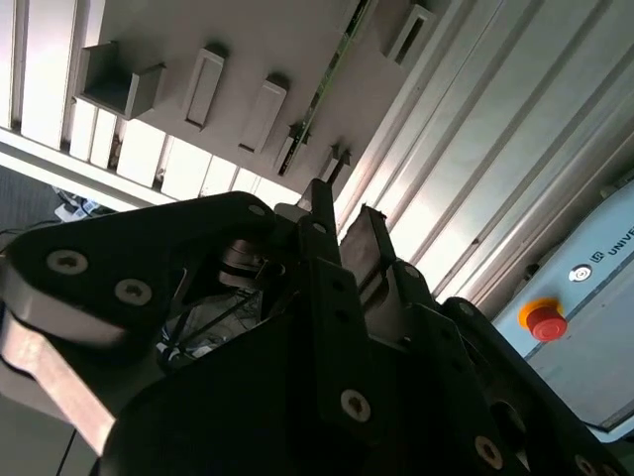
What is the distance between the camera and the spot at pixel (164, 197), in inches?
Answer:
The depth is 13.6 inches.
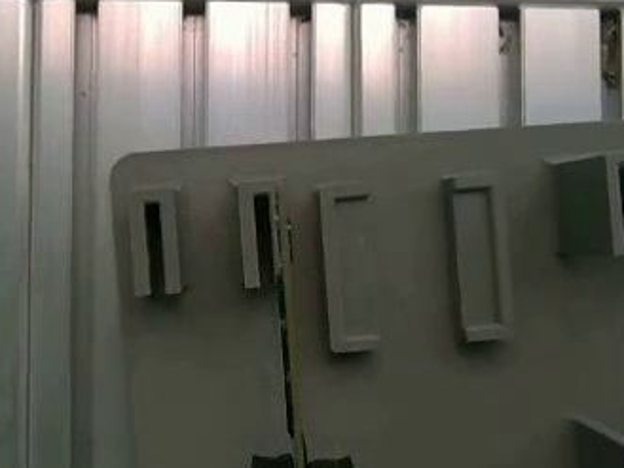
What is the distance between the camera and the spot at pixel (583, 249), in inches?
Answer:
The depth is 10.5 inches.
